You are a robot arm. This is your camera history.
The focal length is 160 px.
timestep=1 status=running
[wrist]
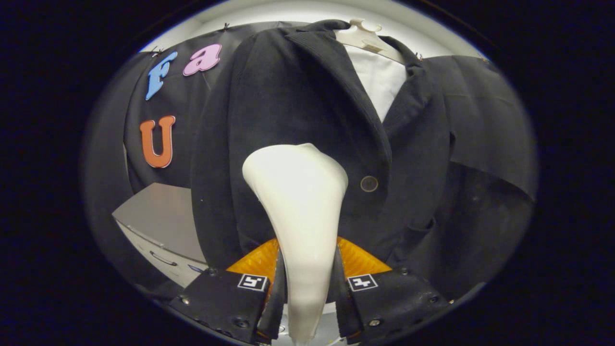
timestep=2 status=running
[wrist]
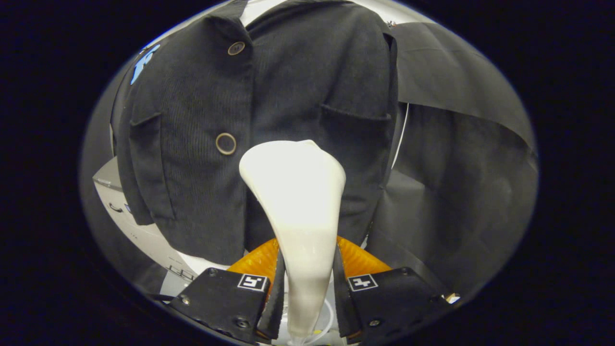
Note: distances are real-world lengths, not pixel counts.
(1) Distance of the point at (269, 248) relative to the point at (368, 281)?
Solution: 84 millimeters
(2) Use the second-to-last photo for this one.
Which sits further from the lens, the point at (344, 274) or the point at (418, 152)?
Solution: the point at (418, 152)
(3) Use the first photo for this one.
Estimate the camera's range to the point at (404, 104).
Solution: 145 millimeters
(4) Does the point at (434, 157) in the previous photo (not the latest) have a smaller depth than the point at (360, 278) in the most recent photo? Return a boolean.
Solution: false
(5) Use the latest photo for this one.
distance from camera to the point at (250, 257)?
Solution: 93 millimeters
